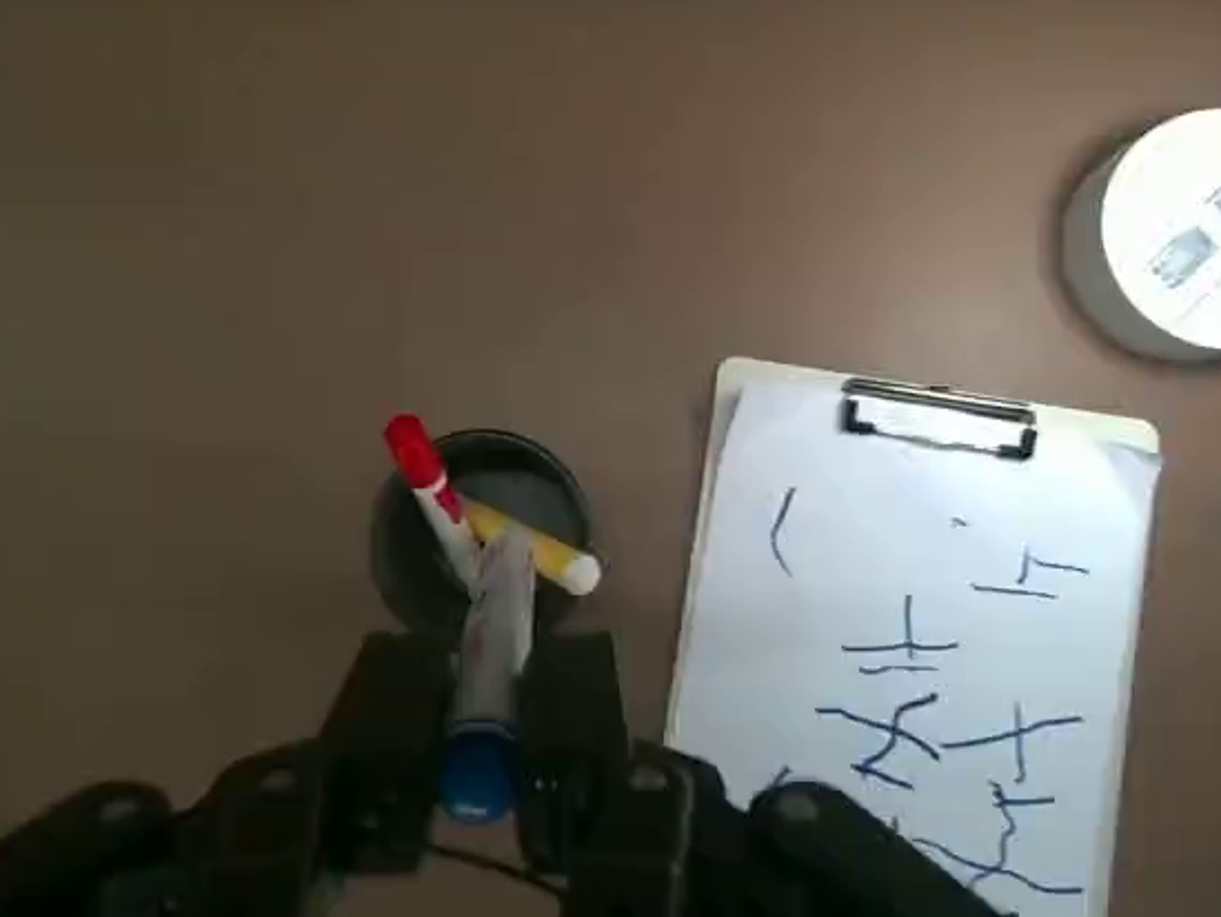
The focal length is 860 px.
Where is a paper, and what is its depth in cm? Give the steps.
Pixel: (911, 622)
Edges: (688, 617), (1128, 692)
Size in pixels = √((1128 - 688)² + (692 - 617)²) = 446 px
Actual size ≈ 21.8 cm
Depth = focal length · actual size / size in pixels = 860 · 21.8 / 446 = 42.0 cm
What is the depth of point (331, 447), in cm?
44.7
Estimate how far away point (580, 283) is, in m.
0.448
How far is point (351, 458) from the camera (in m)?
0.446
